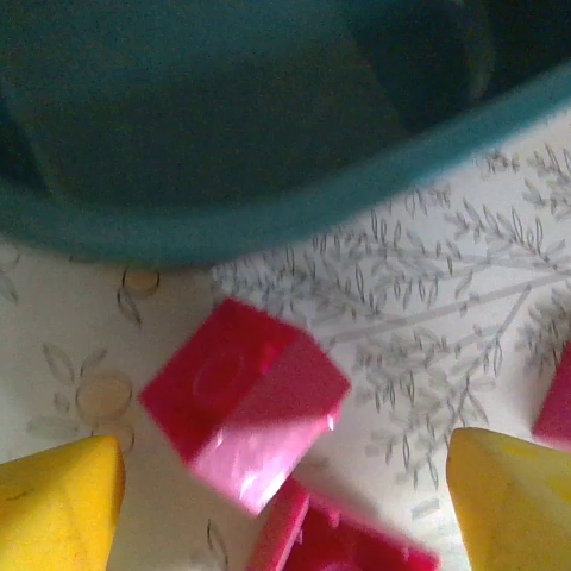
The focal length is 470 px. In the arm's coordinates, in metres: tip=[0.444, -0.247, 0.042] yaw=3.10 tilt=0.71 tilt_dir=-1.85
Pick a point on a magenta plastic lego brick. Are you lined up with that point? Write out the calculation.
Magenta plastic lego brick: pixel (243, 406)
Where the gripper would land if lowered straight down: (285, 455)
Offset right in the picture ≈ -0.010 m
Offset up in the picture ≈ 0.011 m
Picture right, in the arm's axes = (cos(yaw), sin(yaw)) = (cos(3.10), sin(3.10)) = (-0.999, 0.042)
Picture up, in the arm's axes = (-sin(yaw), cos(yaw)) = (-0.042, -0.999)
Move = offset right × picture right + offset up × picture up = -0.010 × (-0.999, 0.042) + 0.011 × (-0.042, -0.999) = (0.010, -0.011) m
Goal = tip + move = (0.444, -0.247) + (0.010, -0.011) = (0.454, -0.258) m
Distance to move = √(0.010² + (-0.011)²) = 0.015 m
Lined up (within 0.02 m)? 0.015 < 0.02, so yes
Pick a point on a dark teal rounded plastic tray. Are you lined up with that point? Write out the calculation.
Dark teal rounded plastic tray: pixel (250, 232)
Where the gripper would land if lowered straight down: (285, 455)
Offset right in the picture ≈ -0.013 m
Offset up in the picture ≈ 0.030 m
Picture right, in the arm's axes = (cos(yaw), sin(yaw)) = (cos(3.10), sin(3.10)) = (-0.999, 0.042)
Picture up, in the arm's axes = (-sin(yaw), cos(yaw)) = (-0.042, -0.999)
Move = offset right × picture right + offset up × picture up = -0.013 × (-0.999, 0.042) + 0.030 × (-0.042, -0.999) = (0.012, -0.031) m
Goal = tip + move = (0.444, -0.247) + (0.012, -0.031) = (0.456, -0.278) m
Distance to move = √(0.012² + (-0.031)²) = 0.033 m
Lined up (within 0.02 m)? 0.033 ≥ 0.02, so no
